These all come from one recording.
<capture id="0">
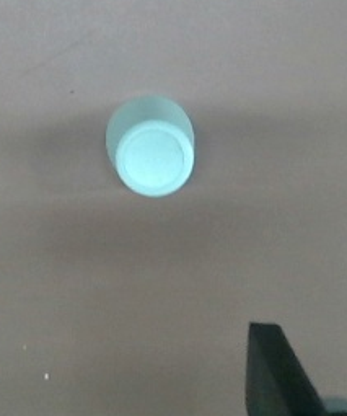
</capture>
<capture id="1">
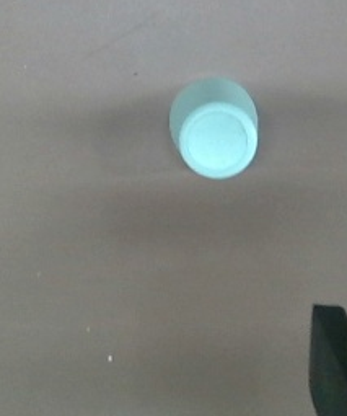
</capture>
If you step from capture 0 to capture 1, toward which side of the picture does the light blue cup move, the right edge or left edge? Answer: right edge
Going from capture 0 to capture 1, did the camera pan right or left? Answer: left
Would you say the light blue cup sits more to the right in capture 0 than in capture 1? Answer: no
